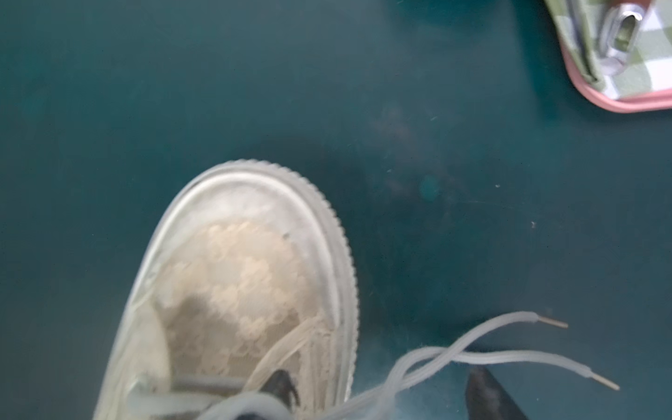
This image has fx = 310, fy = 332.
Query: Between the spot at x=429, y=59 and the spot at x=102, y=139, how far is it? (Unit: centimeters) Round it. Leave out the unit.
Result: 21
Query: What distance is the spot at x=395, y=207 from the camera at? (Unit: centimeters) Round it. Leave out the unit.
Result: 19
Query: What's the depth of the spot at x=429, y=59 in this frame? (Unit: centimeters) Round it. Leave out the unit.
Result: 21
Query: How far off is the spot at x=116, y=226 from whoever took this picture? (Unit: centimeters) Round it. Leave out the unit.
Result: 19
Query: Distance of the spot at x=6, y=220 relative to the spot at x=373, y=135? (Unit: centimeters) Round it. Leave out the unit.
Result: 21
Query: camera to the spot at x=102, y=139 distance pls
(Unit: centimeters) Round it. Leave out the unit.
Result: 21
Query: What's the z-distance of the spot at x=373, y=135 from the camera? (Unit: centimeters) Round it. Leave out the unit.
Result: 20
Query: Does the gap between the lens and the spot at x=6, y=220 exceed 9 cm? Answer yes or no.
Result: Yes
